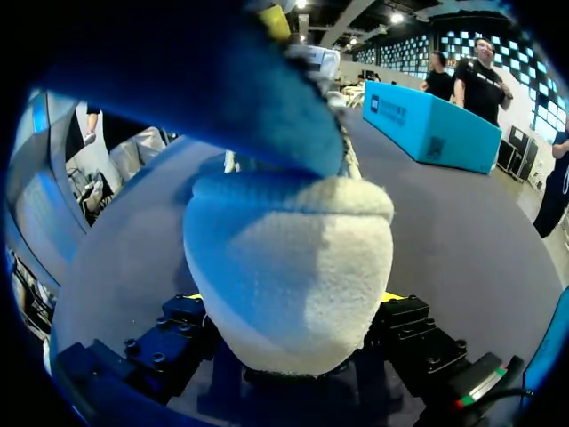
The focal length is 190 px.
Taking depth into account, the spot at 196,238 and the spot at 162,187 are 30 cm apart.
The estimated depth of the spot at 446,228 from the camera is 18 cm.
In this image, the depth of the spot at 196,238 is roughly 5 cm.
Checking the spot at 415,196 against the spot at 162,187, the one with less depth is the spot at 415,196.
The spot at 444,181 sits 26 cm from the camera.
